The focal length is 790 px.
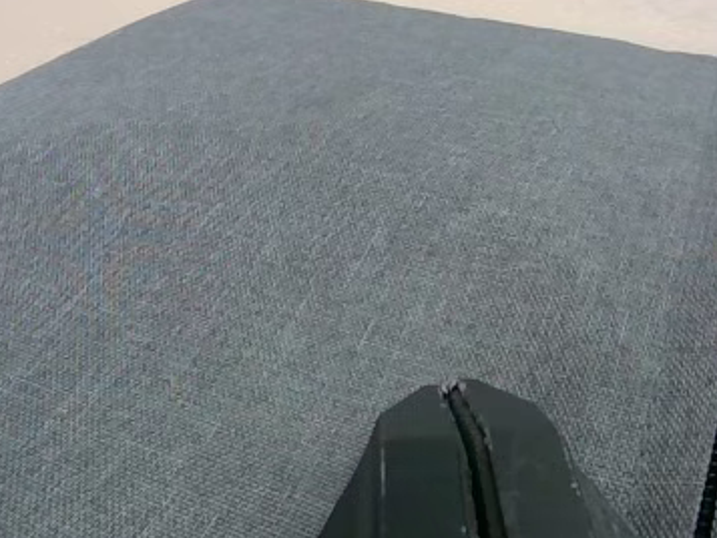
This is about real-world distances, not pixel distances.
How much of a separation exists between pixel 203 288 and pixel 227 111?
0.215 feet

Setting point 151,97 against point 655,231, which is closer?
point 655,231

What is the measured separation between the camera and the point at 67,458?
10.1 centimetres

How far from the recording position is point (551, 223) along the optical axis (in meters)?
0.144

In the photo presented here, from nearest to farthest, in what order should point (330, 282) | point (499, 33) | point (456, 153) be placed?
1. point (330, 282)
2. point (456, 153)
3. point (499, 33)

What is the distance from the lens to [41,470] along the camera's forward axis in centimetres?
9.9

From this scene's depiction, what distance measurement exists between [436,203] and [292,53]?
9.3cm

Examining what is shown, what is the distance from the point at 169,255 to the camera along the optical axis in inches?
5.33

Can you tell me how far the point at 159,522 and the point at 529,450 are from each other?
1.86 inches

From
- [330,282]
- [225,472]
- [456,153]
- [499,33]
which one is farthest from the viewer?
[499,33]

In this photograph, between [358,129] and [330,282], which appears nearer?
[330,282]

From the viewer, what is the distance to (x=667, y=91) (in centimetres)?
21.7

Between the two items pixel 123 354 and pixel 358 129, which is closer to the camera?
pixel 123 354

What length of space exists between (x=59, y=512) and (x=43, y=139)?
0.093 m

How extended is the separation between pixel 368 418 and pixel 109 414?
0.035 meters

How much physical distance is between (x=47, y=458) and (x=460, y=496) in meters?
0.060

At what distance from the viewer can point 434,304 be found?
0.408 feet

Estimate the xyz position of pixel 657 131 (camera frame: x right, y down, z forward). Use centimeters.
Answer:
(7.0, -3.2, 18.6)

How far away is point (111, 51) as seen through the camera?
0.218 meters

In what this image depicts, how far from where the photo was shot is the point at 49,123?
169mm

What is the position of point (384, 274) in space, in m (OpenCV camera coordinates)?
(0.004, 0.001, 0.131)

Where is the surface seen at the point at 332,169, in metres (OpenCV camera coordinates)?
(-0.005, -0.020, 0.160)

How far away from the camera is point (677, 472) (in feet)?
0.310
